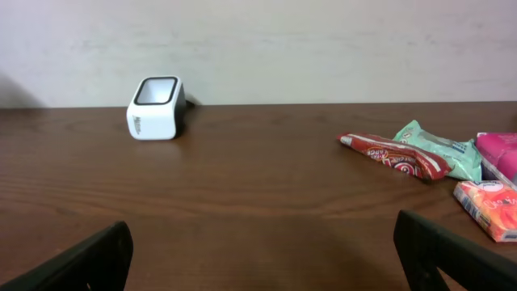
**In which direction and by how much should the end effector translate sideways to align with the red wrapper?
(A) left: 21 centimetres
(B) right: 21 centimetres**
B

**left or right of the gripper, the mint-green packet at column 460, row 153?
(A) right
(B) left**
A

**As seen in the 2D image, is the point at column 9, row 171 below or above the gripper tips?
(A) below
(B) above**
B

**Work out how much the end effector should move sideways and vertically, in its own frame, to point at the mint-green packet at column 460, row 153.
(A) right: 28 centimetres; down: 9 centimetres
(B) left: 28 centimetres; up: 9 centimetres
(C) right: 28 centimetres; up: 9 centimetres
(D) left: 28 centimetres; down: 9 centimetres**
A

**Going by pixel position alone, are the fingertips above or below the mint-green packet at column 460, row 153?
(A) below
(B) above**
A

